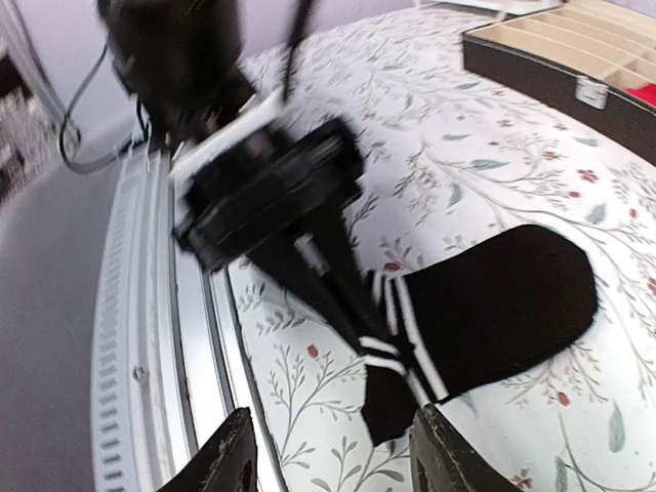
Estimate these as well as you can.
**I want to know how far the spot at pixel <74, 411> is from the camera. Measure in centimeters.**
Roughly 18.9 cm

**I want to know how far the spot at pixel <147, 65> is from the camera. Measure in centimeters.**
Roughly 13.0 cm

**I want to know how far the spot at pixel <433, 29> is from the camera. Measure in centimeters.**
Roughly 48.8 cm

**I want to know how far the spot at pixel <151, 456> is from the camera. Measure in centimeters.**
Roughly 16.1 cm

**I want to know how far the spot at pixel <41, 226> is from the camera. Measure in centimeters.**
Roughly 40.0 cm

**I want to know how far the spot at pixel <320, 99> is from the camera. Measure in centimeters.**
Roughly 38.6 cm

